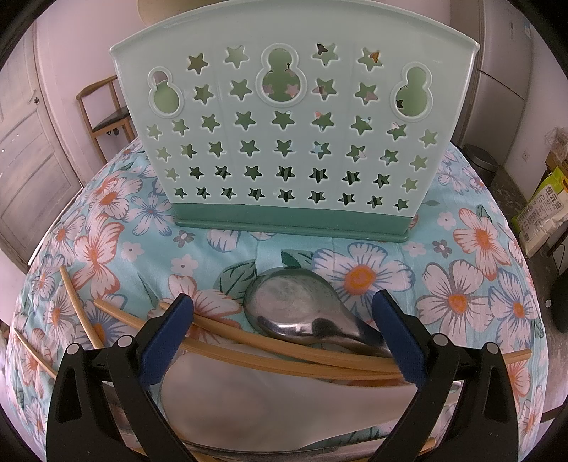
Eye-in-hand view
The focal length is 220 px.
Input: Tell me how far into the scene the metal spoon @ x=301, y=316 sits, measured from the camera. (in centimeters) A rough figure will do.
Output: 11cm.
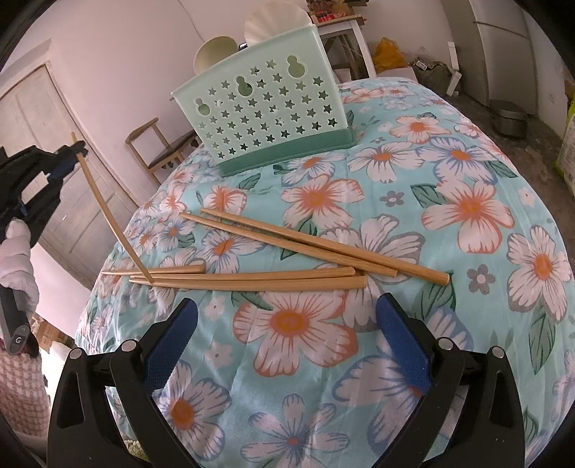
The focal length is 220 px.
Input: Tell me how far into the scene the surface at x=125, y=192 sits, measured from the camera. (in centimeters) A rough figure will do.
Output: 149cm.
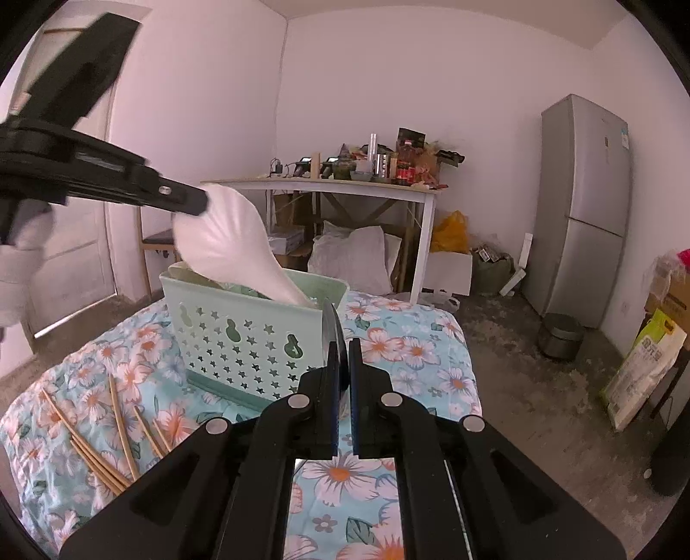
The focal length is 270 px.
Input: Tell me how far into the scene the surface at x=250, y=298 sits, measured from the camera. (in centimeters) A rough figure will do.
Output: 20cm.
